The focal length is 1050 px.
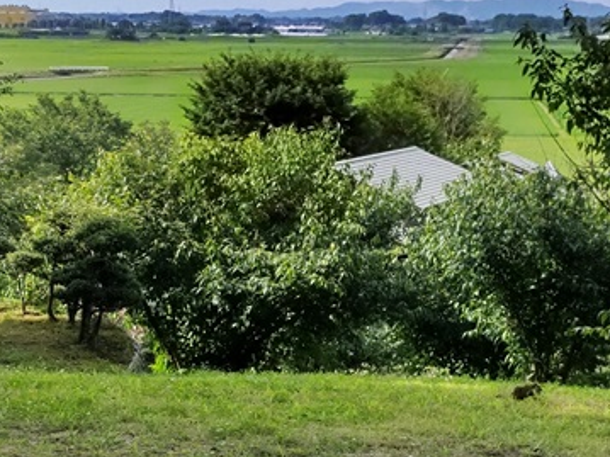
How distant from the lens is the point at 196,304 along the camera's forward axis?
11667 mm

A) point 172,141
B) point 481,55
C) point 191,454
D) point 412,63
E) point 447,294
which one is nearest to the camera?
point 191,454

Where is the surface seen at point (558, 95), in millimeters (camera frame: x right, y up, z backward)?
(1544, 810, -6230)

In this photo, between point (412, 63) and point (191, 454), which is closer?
point (191, 454)

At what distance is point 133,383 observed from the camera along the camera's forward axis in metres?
7.56

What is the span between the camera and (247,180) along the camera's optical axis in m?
13.6

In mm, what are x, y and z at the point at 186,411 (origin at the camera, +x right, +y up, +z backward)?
(-646, -1021, -6066)

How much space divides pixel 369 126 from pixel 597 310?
1050 inches

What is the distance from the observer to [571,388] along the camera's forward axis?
26.5ft

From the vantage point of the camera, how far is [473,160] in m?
12.8

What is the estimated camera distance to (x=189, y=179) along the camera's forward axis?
1386cm

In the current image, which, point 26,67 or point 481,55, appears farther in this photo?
point 26,67

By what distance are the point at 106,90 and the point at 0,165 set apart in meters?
35.5

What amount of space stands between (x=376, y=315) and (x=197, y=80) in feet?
80.8

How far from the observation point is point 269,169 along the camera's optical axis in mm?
13941

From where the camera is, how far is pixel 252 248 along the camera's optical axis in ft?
38.9

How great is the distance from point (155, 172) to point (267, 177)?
1.42 m

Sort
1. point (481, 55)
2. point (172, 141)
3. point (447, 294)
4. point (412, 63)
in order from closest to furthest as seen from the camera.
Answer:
point (447, 294)
point (172, 141)
point (481, 55)
point (412, 63)

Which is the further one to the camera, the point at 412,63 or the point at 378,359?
the point at 412,63

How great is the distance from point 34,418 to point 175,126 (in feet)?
99.9

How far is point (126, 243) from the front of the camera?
12.8 metres

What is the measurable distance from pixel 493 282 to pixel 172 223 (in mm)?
3925

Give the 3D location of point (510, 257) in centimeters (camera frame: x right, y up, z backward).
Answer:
(215, -31, -1082)
